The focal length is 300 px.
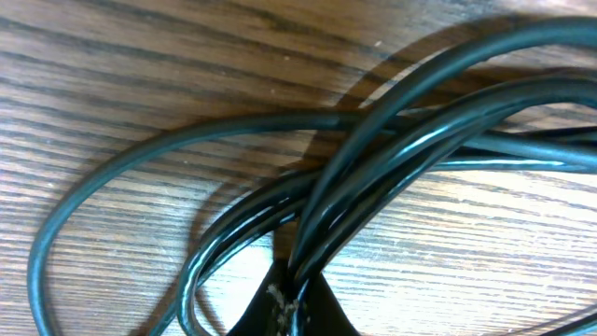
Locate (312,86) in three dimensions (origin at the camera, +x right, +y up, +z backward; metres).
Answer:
(0.003, 0.017, -0.061)

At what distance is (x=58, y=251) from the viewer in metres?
0.090

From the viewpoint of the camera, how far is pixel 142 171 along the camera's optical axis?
73mm

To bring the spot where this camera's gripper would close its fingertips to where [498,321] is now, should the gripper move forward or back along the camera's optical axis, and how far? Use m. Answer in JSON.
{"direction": "forward", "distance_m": 0.024}

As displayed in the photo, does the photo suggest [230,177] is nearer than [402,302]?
Yes

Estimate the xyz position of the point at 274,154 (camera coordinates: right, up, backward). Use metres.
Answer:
(-0.006, 0.003, -0.071)

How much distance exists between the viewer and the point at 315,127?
66mm

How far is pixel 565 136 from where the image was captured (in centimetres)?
6.8

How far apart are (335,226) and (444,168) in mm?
29

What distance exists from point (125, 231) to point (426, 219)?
0.085 metres

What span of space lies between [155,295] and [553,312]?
14.9 cm

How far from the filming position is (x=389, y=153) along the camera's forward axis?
0.213 feet

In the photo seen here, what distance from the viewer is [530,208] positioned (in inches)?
3.26

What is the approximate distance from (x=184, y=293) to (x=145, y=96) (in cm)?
6.1

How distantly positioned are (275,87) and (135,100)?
0.029 meters

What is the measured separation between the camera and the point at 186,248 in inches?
3.55

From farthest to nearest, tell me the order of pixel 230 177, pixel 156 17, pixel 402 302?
1. pixel 402 302
2. pixel 230 177
3. pixel 156 17

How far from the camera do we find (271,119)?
0.064m

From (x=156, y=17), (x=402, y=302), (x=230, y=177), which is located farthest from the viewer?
(x=402, y=302)

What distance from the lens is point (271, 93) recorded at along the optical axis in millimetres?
62

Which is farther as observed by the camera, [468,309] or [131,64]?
[468,309]

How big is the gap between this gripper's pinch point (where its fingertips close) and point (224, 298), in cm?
3.0

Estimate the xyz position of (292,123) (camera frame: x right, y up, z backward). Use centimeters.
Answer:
(-0.1, 1.0, -6.5)

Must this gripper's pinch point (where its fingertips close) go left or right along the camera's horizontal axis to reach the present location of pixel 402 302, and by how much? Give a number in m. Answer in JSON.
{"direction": "right", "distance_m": 0.038}

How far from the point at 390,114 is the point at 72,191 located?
0.259ft

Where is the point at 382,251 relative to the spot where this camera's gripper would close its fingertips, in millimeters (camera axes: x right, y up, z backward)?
(26, 8, 3)

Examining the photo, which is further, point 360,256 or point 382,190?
point 360,256
